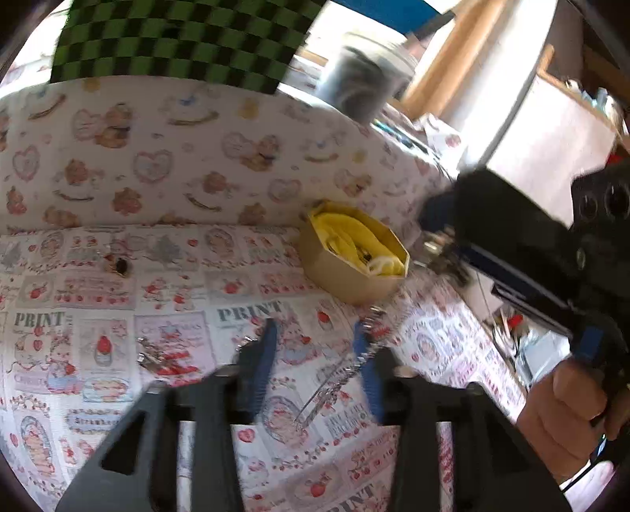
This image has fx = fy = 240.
(1) Estimate how far from the lens point [448, 106] is.
Solution: 35.6 centimeters.
(2) Give the depth of point [220, 295] relative to the camera.
Solution: Its depth is about 17.8 centimeters.
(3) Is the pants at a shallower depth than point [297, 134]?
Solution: I'd need a view that shows the pants, and this one doesn't.
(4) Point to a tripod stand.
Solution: I can't see the tripod stand here.
